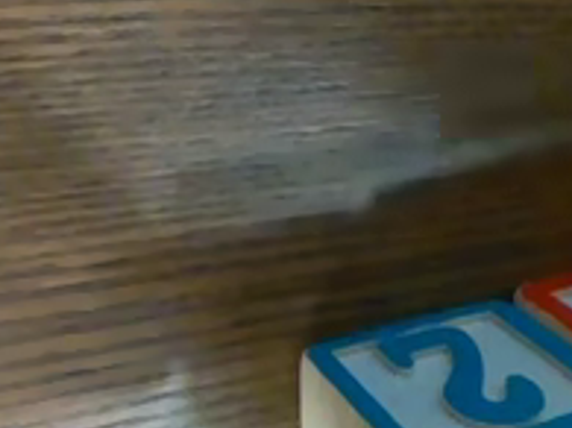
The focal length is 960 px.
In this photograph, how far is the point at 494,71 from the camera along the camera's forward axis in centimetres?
11.2

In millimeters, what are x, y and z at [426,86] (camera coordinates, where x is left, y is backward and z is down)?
(-16, -109, -15)

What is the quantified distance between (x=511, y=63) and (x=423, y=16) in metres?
0.014

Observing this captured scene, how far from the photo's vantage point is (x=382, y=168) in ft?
0.362

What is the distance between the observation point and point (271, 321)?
4.37 inches

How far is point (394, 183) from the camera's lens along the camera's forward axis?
0.112 metres

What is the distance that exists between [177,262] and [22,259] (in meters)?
0.016

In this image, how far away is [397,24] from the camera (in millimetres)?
105

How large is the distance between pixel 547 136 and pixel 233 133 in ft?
0.139

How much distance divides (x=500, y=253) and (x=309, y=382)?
3.1 cm

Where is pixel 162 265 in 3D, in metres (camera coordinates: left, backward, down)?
(0.013, -0.103, 0.005)

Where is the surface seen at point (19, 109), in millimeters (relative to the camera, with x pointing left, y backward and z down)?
(25, -92, -10)

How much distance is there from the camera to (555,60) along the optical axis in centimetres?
11.6

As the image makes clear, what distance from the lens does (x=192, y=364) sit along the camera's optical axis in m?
0.109

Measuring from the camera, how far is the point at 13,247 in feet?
0.314

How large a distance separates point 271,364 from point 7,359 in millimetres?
30

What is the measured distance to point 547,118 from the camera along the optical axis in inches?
4.64
